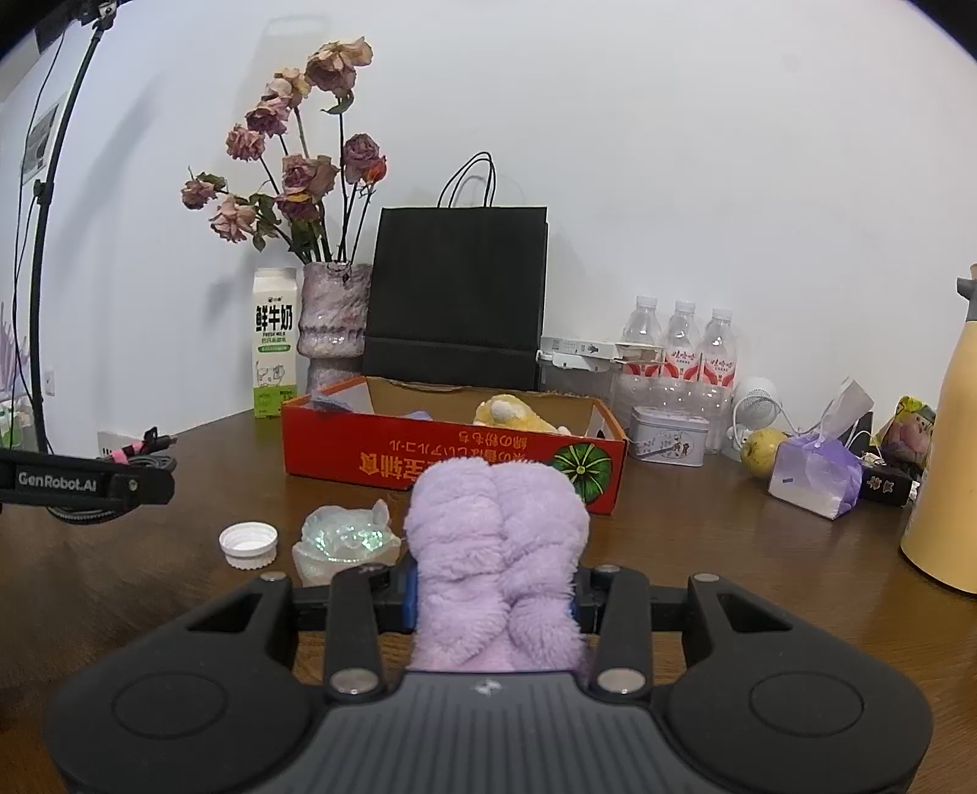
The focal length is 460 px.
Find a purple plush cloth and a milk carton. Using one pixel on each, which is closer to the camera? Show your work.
Purple plush cloth: pixel (497, 550), depth ≈ 11.0 cm
Milk carton: pixel (275, 342), depth ≈ 63.8 cm
Comparison: 11.0 < 63.8
Closer to the camera: purple plush cloth
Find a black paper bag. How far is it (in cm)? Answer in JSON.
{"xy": [458, 300], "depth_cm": 61.8}
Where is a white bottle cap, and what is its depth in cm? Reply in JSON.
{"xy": [249, 545], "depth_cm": 26.3}
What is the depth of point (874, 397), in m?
0.620
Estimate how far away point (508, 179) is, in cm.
66.7
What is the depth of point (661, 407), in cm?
65.6
